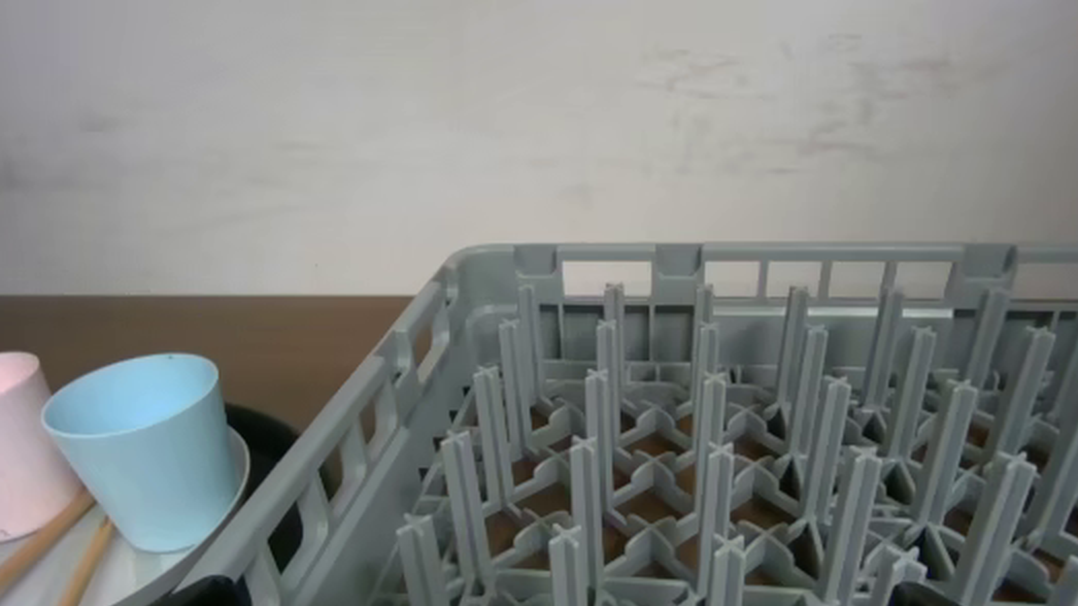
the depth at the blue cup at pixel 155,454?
31 cm

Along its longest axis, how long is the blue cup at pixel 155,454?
10 cm

